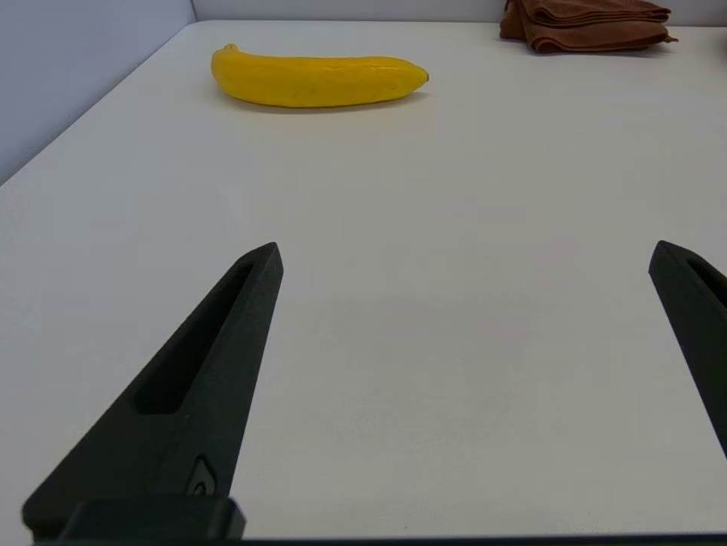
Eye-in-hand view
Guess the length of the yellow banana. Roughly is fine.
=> 170 millimetres.
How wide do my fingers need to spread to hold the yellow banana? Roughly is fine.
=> 38 millimetres.
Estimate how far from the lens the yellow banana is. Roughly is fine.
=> 383 millimetres.
